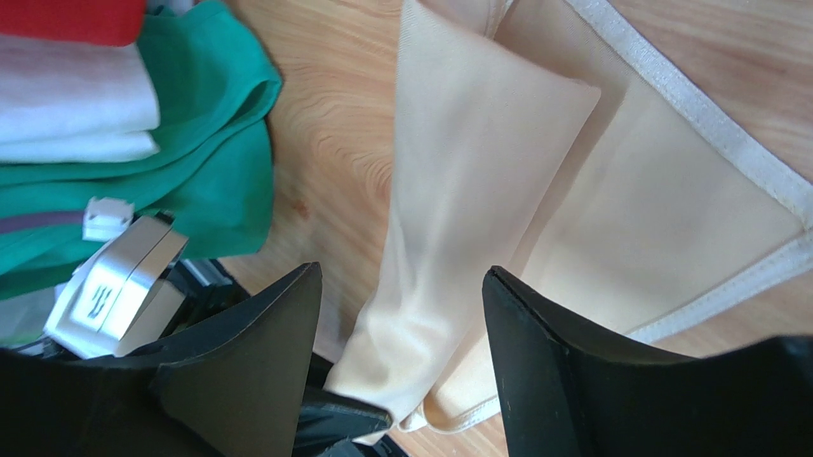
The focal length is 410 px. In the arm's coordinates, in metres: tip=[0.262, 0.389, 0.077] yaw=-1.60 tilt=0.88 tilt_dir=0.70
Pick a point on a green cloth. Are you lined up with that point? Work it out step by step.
Green cloth: at (204, 179)
Spot straight below the gripper: (434, 258)
Gap right in the image ≈ -0.170 m
Gap up in the image ≈ 0.019 m
Image right, in the arm's axes = (cos(yaw), sin(yaw)) = (cos(-1.60), sin(-1.60)) = (-0.029, -1.000)
Image up, in the arm's axes = (-sin(yaw), cos(yaw)) = (1.000, -0.029)
Move = gap right × image right + gap up × image up = -0.170 × (-0.029, -1.000) + 0.019 × (1.000, -0.029) = (0.024, 0.169) m
New position = tip + move = (0.262, 0.389) + (0.024, 0.169) = (0.286, 0.558) m
Length of the move = √(0.024² + 0.169²) = 0.171 m
Lined up (within 0.02 m)? 0.171 ≥ 0.02, so no
